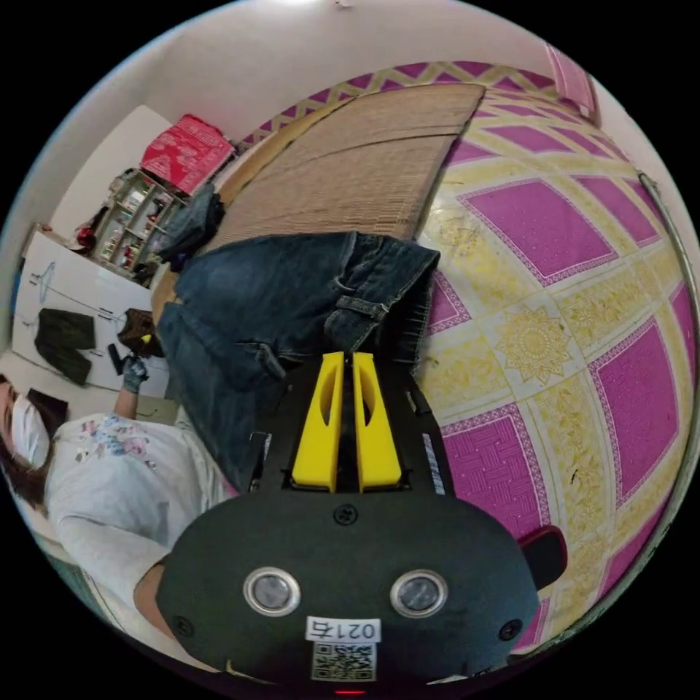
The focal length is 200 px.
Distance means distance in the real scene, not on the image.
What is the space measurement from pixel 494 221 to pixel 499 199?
0.199 ft

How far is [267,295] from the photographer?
1.176ft

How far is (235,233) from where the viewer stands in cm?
58.2

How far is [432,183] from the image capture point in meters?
0.271

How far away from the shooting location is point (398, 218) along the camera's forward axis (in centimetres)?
27.6

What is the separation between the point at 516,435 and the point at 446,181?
15.85 inches

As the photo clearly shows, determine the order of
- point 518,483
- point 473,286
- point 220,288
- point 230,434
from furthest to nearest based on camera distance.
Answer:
point 220,288 > point 230,434 > point 473,286 > point 518,483

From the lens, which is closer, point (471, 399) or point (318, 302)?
point (471, 399)

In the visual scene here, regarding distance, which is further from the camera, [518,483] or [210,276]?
[210,276]

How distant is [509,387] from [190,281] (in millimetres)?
1029

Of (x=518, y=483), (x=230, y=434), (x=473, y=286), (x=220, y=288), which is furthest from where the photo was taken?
(x=220, y=288)

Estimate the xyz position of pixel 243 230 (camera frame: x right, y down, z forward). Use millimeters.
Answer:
(-358, -410, 549)

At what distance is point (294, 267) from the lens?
0.336 meters

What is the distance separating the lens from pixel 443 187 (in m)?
0.265

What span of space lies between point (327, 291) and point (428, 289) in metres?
0.126

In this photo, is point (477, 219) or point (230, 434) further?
point (230, 434)

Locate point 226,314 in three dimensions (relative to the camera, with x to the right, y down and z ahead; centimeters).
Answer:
(-29.4, -9.3, 42.2)

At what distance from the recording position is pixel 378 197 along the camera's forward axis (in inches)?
12.23

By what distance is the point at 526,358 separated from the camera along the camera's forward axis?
0.556ft

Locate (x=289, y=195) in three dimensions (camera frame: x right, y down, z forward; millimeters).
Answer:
(-184, -467, 479)

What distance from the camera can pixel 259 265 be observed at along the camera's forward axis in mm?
406

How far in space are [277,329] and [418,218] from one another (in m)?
0.276

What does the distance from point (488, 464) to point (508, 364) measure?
0.104m
